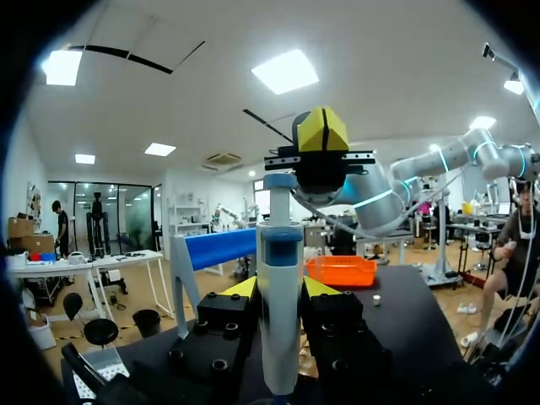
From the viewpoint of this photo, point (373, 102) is 211 cm away.
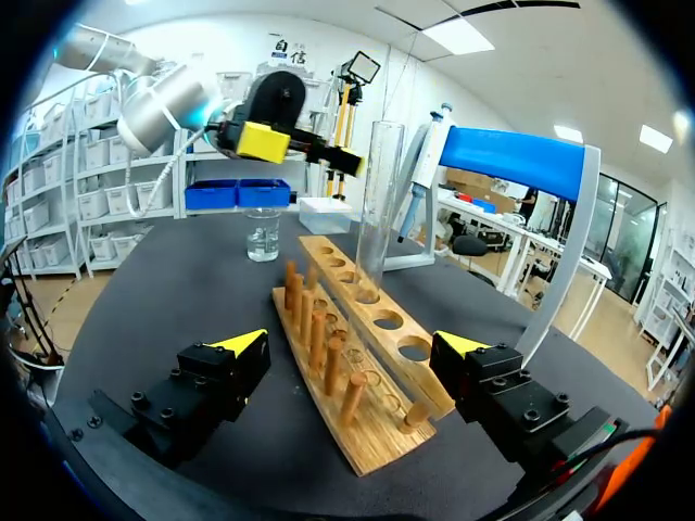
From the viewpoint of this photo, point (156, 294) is 24 cm away.
